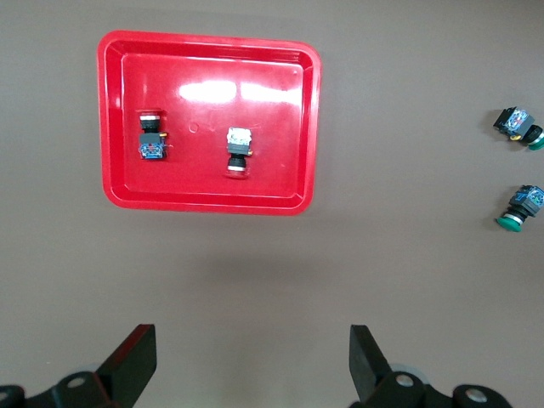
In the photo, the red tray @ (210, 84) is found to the left of the gripper.
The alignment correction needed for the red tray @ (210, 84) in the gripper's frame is 9.2 centimeters left and 22.5 centimeters up.
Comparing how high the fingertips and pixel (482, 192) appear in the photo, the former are lower.
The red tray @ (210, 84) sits 51.9 centimeters from the camera.
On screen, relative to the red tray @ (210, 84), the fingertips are lower.
